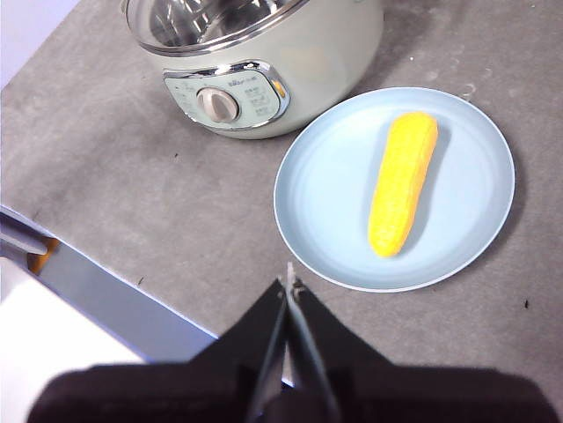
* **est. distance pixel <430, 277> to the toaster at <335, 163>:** not in this picture
* **estimated depth of the corn:** 12.4 inches
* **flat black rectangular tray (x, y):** can't see any flat black rectangular tray
* **plate pixel:** <325, 194>
